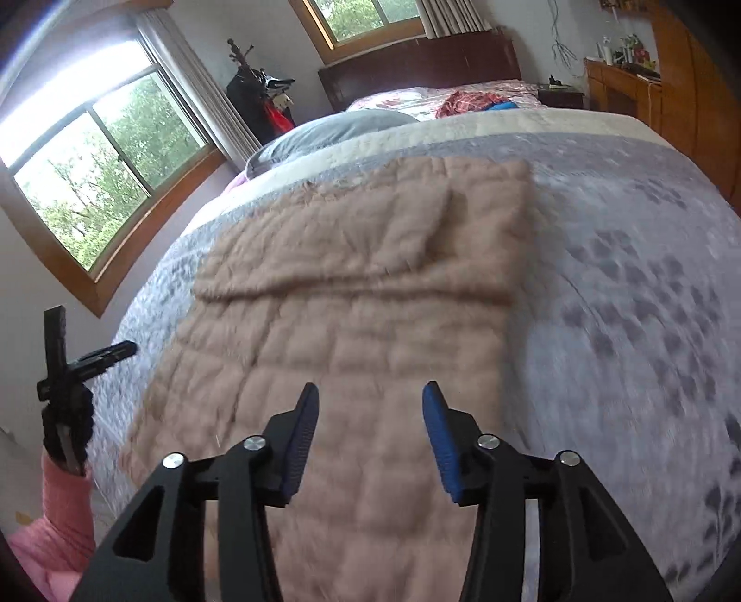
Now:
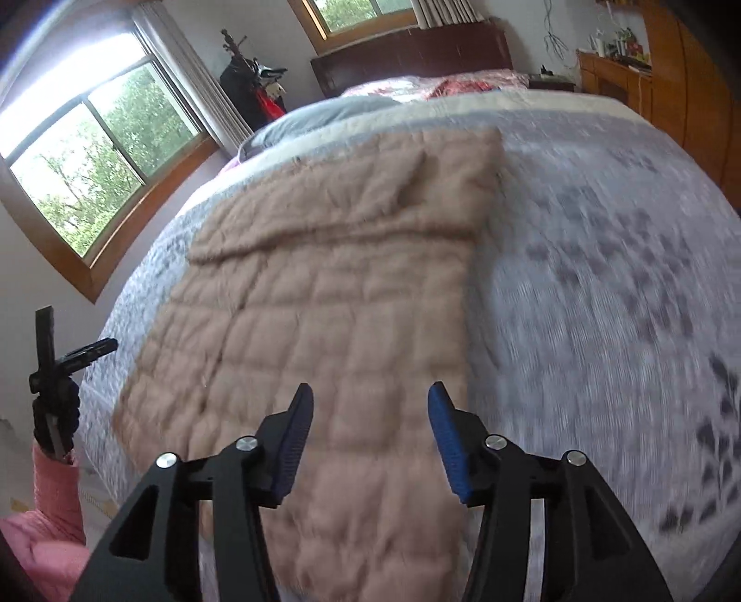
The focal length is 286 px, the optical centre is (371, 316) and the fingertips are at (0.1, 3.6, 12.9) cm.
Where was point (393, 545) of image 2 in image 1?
out of view
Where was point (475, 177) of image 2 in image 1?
[509, 224]
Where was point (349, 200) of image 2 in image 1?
[368, 244]
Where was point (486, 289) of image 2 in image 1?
[520, 362]
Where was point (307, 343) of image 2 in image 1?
[328, 417]
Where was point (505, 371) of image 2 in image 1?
[535, 451]
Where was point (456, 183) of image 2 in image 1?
[489, 233]
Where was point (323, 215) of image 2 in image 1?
[339, 260]
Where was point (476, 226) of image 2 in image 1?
[512, 288]
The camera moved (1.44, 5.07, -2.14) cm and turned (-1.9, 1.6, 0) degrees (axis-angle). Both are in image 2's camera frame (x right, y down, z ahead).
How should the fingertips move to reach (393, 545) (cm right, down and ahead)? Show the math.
Same point in image 1: out of view, so can't triangulate
Depth by eye ≈ 13.3 cm
Right of the camera ≈ 1.4 cm
Down from the camera ≈ 14.1 cm
Offset = (right, down, depth) - fingertips = (1.4, 14.1, 13.3) - (0.1, 3.6, 12.9) = (1.3, 10.5, 0.4) cm
Would the fingertips close on that exact spot? no
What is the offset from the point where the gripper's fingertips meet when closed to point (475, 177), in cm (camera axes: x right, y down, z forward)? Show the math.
Same point in image 1: (509, 224)
Lens distortion: too large to triangulate
Depth by eye ≈ 25.3 cm
Right of the camera ≈ 10.6 cm
Down from the camera ≈ -14.2 cm
Offset = (right, down, depth) - fingertips = (10.6, -14.2, 25.3) - (0.1, 3.6, 12.9) = (10.5, -17.8, 12.4) cm
Would the fingertips close on that exact spot? no
